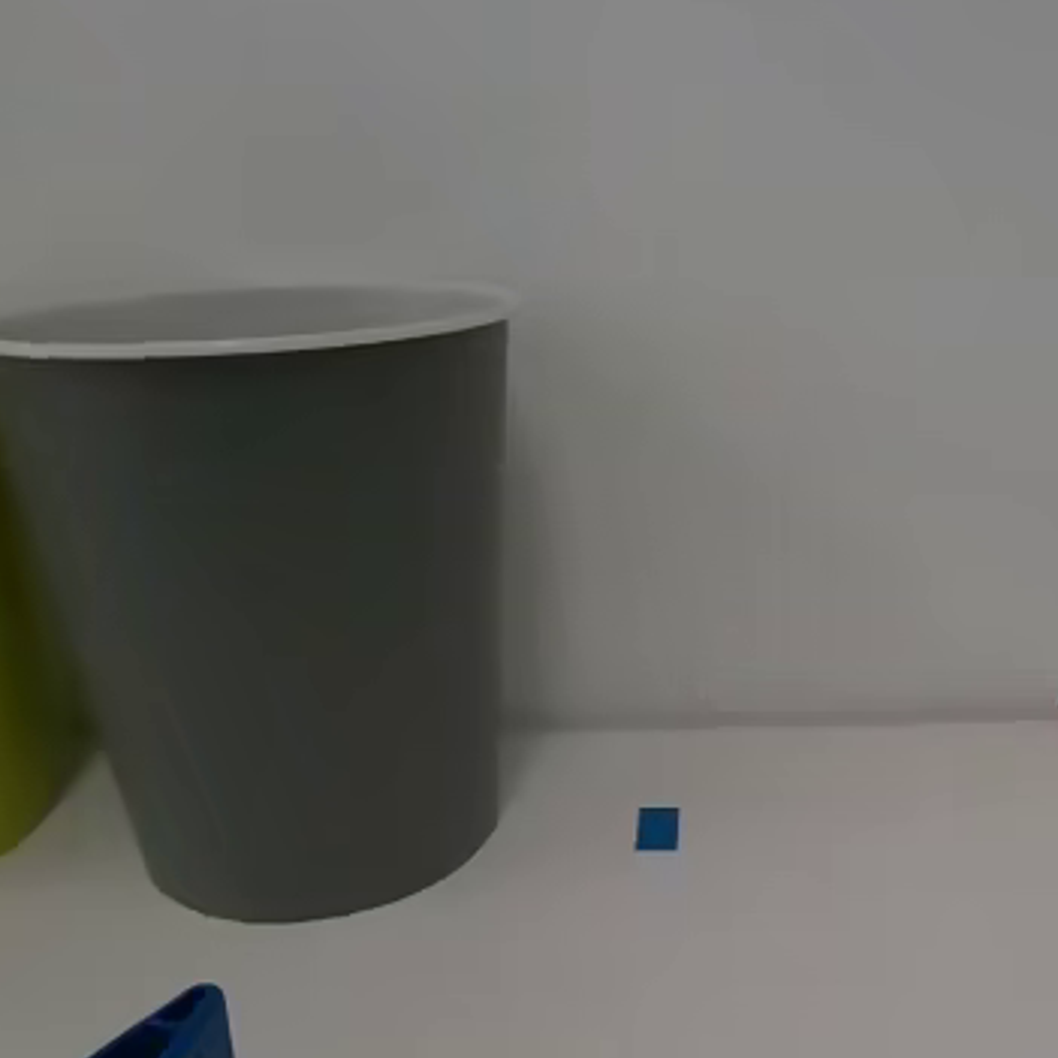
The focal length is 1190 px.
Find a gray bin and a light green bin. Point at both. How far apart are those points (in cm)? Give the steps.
Gray bin: at (269, 586), depth ~ 41.1 cm
Light green bin: at (1, 634), depth ~ 50.8 cm
Offset across the image ~ 15.0 cm
Depth offset = 50.8 - 41.1 = 9.7 cm
Distance = sqrt(offset across the image**2 + depth offset**2) = sqrt(15.0**2 + 9.7**2) = 17.9 cm
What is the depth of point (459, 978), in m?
0.440
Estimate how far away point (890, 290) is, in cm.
55.1
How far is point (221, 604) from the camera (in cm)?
41.1
